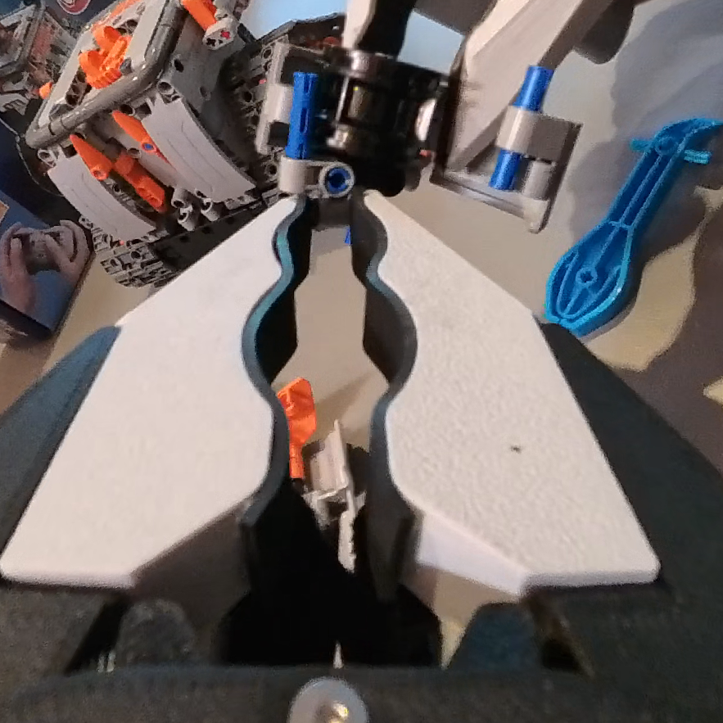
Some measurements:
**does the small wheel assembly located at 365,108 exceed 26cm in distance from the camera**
Nope.

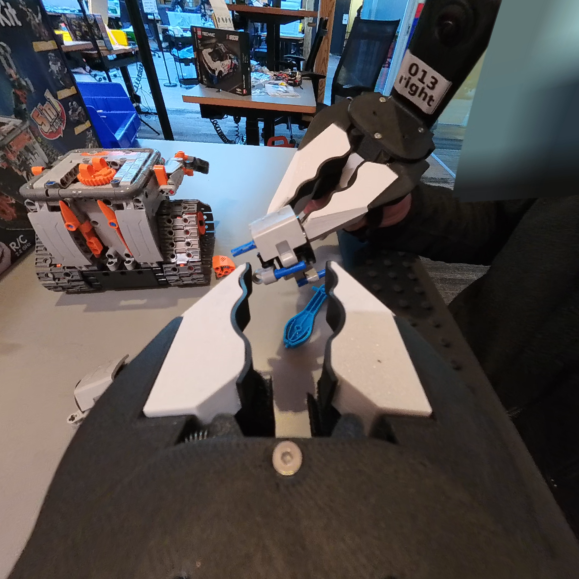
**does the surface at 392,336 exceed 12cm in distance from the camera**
Nope.

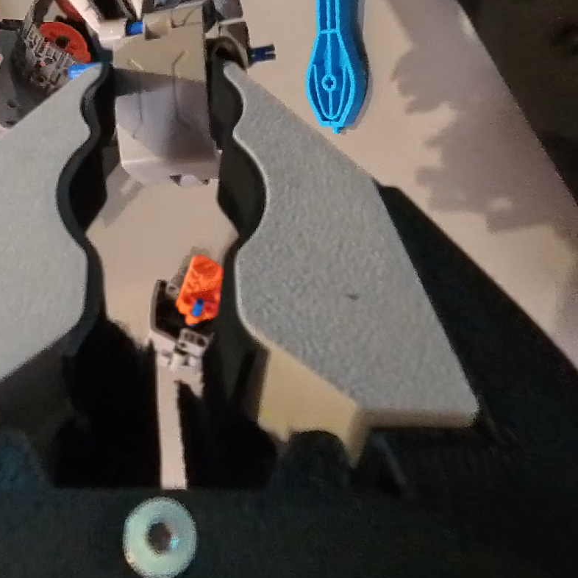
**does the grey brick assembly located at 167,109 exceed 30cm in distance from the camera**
Nope.

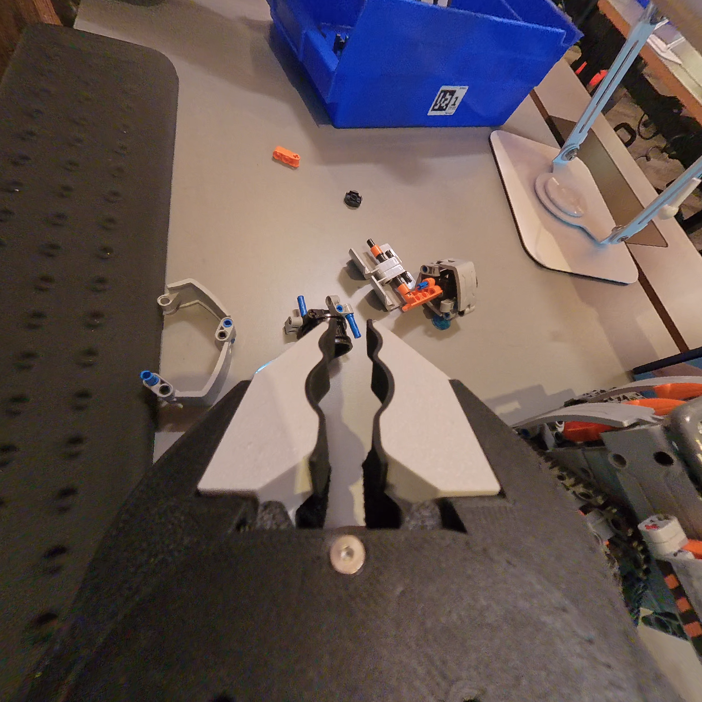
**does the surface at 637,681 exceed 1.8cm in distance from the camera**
Yep.

